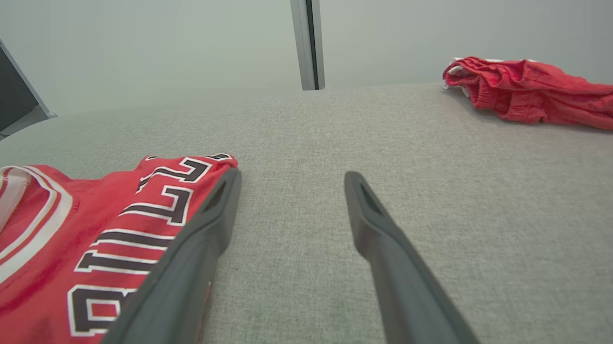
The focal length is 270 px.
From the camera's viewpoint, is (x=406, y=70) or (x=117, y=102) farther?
(x=117, y=102)

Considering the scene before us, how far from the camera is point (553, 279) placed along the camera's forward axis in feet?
0.507

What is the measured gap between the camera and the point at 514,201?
197 mm

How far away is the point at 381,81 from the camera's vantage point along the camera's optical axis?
688 mm

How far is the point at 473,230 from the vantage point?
18.3 cm

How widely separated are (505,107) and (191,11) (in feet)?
2.303

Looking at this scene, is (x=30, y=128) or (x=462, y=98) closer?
(x=462, y=98)

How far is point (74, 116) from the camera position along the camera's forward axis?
0.471m

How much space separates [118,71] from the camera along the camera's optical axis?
773 mm

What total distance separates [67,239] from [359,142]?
0.820 ft

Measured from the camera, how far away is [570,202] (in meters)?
0.192

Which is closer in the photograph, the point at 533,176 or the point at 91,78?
the point at 533,176

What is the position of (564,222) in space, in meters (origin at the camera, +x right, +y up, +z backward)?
(0.176, -0.035, -0.180)

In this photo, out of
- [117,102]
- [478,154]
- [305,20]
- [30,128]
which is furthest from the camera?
[117,102]

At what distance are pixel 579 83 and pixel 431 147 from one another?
5.60 inches

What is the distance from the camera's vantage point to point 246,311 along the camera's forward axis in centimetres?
15.9

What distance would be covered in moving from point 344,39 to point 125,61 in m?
0.644

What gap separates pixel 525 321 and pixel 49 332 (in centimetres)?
24.8

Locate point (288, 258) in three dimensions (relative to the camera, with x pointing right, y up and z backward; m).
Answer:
(-0.012, -0.059, -0.181)

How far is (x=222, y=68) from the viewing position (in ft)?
2.344

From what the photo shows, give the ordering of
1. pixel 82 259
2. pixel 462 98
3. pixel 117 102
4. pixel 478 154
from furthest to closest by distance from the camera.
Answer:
pixel 117 102
pixel 462 98
pixel 478 154
pixel 82 259

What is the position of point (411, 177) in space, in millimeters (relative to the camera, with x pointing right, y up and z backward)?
(87, -5, -225)

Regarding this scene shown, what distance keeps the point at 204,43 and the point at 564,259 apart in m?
0.784
